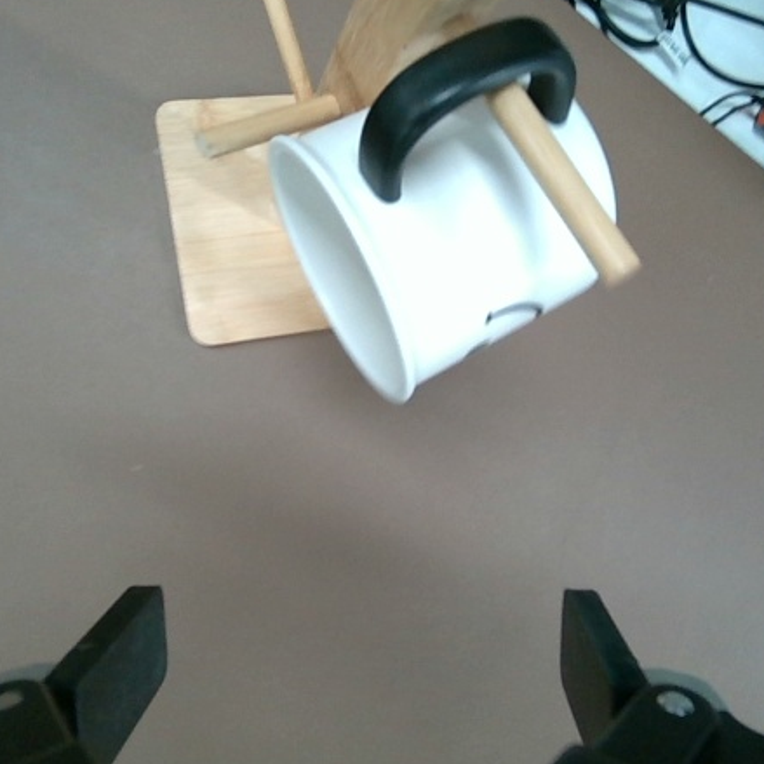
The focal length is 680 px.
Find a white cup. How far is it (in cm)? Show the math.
Location: (425, 277)
Opposite edges: (353, 116), (490, 344)
Size in pixels = √((490 - 353)² + (344 - 116)²) = 266 px
Real size ≈ 8.1 cm
Depth = focal length · real size / size in pixels = 680 · 8.1 / 266 = 20.7 cm
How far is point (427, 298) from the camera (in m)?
0.192
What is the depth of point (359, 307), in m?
0.243
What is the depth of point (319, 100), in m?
0.248
